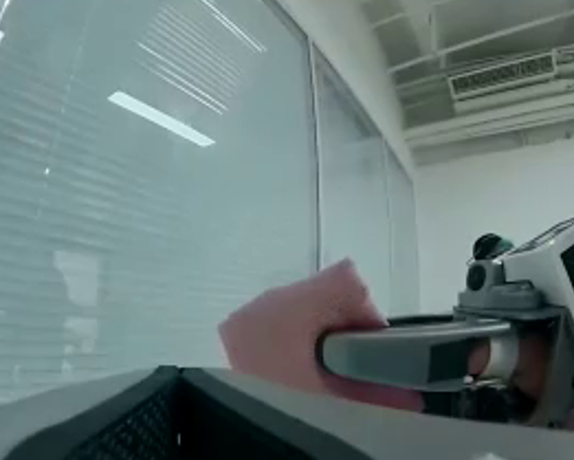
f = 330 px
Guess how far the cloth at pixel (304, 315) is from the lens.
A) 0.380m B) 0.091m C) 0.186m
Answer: C)
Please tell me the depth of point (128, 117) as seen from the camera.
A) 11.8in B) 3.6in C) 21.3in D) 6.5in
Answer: C)
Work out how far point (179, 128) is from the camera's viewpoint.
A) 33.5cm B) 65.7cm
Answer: B)
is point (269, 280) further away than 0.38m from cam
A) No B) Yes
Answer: B)
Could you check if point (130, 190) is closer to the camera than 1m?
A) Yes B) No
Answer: A)
